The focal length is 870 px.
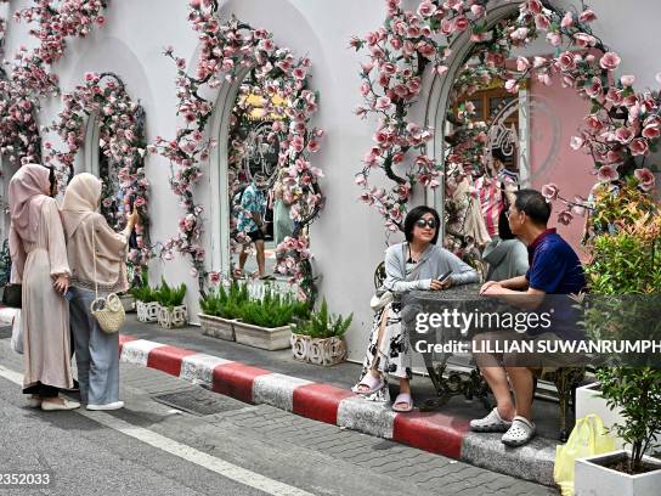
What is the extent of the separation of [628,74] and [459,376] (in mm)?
2290

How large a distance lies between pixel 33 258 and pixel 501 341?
135 inches

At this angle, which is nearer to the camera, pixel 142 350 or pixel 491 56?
pixel 491 56

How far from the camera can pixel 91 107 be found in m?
11.5

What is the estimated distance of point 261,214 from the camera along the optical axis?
32.2ft

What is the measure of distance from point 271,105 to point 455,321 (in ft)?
12.1

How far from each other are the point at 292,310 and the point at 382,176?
179 centimetres

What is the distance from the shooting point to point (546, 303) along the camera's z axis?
5155mm

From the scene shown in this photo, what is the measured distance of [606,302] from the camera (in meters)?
4.08

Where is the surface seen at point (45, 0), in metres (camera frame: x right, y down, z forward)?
(-4.04, -3.50, 12.38)

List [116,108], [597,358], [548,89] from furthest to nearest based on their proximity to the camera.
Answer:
[116,108] → [548,89] → [597,358]

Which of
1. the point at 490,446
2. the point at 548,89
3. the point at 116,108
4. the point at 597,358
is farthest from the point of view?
the point at 116,108

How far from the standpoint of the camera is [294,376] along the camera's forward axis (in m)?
7.23

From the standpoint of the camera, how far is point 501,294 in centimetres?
530

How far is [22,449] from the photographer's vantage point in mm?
5477

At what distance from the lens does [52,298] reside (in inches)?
254

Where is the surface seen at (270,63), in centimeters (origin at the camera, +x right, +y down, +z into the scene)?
(-57, -176, 832)

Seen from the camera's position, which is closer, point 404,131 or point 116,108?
point 404,131

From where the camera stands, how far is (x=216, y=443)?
5796 millimetres

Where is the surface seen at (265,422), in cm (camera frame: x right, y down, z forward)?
(-48, 128, 639)

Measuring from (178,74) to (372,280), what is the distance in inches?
147

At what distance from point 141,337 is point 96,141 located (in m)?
4.27
